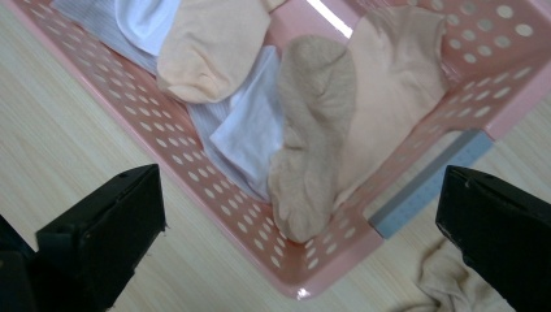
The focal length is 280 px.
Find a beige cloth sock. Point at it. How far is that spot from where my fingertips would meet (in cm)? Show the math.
Where the fingertips would meet: at (297, 172), depth: about 11.2 cm
Beige cloth sock: at (316, 81), depth: about 22.7 cm
Ahead = object depth - fingertip depth = 22.7 - 11.2 = 11.5 cm
Right of the fingertips: about 2.4 cm
Down from the fingertips: about -6.6 cm
Distance = sqrt(ahead^2 + right^2 + down^2) = sqrt(11.5^2 + 2.4^2 + (-6.6)^2) = 13.5 cm
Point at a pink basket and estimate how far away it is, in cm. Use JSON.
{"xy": [497, 48], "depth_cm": 18.2}
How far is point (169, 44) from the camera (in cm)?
22.7
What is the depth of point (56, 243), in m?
0.052
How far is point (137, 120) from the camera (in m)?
0.181
